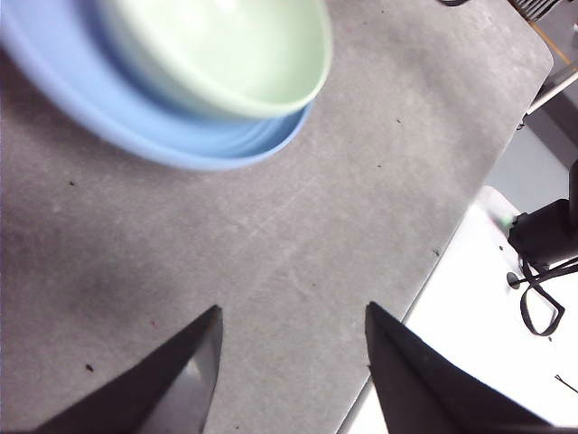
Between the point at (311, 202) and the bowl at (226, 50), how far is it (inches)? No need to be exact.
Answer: 6 inches
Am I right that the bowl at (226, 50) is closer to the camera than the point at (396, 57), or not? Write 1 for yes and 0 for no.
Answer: 1
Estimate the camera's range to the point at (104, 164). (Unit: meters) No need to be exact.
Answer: 0.29 meters
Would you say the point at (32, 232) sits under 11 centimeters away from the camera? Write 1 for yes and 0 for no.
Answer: 0
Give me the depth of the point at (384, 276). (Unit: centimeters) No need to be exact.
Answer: 37 centimeters
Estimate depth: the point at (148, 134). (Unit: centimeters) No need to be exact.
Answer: 25 centimeters
